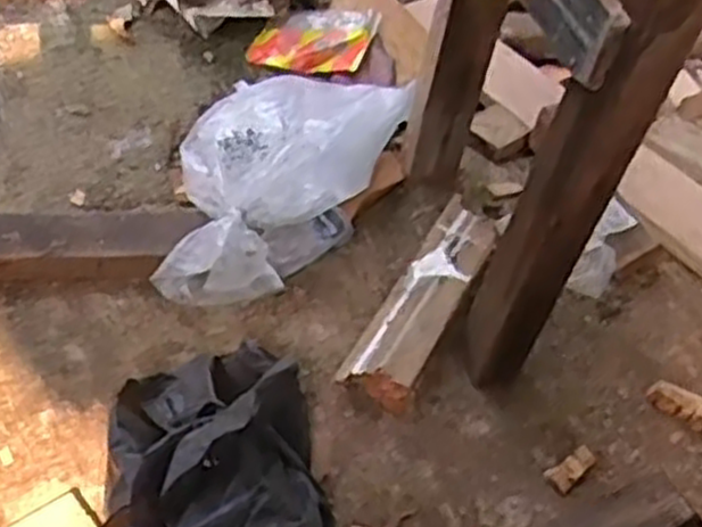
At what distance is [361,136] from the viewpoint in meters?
0.885

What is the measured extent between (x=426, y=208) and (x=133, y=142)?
33.5cm

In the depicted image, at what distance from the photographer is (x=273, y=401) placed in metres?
0.679

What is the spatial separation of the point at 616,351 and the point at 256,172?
379mm

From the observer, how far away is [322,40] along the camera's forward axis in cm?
114.6

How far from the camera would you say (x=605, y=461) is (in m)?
0.783

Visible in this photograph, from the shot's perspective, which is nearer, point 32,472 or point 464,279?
point 32,472

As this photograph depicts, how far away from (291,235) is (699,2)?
458mm

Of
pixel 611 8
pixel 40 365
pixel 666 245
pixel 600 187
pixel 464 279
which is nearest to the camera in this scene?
pixel 611 8

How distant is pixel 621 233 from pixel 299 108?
0.349m

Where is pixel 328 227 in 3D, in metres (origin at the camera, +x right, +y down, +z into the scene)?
(-0.023, -0.036, 0.886)

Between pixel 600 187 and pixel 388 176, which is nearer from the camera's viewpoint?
pixel 600 187

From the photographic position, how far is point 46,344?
2.563 feet

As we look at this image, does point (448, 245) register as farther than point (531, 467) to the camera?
Yes

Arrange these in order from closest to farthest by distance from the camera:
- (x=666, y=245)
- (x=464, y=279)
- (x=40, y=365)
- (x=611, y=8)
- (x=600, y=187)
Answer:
(x=611, y=8) → (x=600, y=187) → (x=40, y=365) → (x=464, y=279) → (x=666, y=245)

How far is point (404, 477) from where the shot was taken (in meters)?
0.737

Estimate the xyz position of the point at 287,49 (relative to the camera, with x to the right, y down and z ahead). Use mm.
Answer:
(-82, -272, 1143)

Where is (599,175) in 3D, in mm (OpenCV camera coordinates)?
(174, -62, 655)

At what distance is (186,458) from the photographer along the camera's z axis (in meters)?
0.582

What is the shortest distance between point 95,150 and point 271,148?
25.9 cm

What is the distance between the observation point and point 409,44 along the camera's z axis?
1.141 m

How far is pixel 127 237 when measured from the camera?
82.3 cm

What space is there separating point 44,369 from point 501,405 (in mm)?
401
